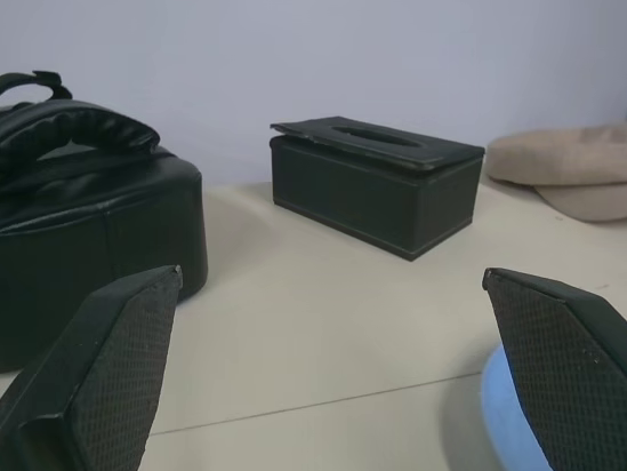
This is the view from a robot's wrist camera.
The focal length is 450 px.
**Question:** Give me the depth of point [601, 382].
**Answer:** 2.6 inches.

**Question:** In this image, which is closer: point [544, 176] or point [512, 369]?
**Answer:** Point [512, 369].

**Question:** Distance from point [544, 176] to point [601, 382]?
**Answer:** 20.9 inches.

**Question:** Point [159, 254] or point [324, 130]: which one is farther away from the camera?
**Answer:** Point [324, 130].

